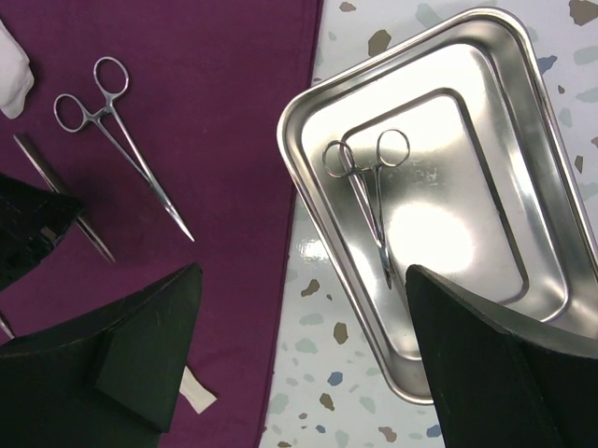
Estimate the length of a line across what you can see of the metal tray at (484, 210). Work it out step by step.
Real size: about 15.7 cm
Edge pixels: (329, 254), (567, 159)
Size in the image = sqrt((567 - 329)^2 + (254 - 159)^2) = 256 px
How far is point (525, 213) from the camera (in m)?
0.27
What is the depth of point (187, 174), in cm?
29.6
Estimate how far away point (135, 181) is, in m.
0.30
